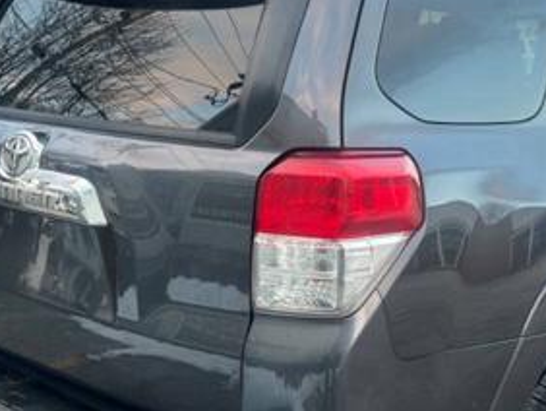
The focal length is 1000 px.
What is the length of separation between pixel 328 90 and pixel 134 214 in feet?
1.73

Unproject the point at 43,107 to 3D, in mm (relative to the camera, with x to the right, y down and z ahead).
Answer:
(-602, -256, 2719)

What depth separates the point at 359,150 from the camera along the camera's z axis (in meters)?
2.07

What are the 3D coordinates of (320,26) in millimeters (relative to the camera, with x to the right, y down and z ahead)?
(101, -375, 2129)

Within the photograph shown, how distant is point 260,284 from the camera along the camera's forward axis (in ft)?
6.77

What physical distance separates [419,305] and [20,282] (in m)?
1.07

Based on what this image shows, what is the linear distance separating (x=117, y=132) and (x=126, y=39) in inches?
12.9

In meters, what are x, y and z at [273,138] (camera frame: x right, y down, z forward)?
(0.00, -0.14, 2.09)

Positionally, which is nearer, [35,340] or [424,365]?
[424,365]

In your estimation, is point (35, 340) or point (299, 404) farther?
point (35, 340)

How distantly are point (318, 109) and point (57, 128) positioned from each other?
764 millimetres

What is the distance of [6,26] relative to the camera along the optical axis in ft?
9.96

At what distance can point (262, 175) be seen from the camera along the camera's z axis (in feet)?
6.81

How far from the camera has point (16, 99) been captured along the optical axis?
9.32 feet

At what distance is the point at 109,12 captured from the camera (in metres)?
2.67

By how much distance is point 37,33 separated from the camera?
2896 millimetres

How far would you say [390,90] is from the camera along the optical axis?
7.15 ft

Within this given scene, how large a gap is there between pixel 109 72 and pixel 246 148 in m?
0.61

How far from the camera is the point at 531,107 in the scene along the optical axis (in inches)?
99.1

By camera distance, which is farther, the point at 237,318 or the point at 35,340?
the point at 35,340

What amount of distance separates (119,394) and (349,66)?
3.10 ft
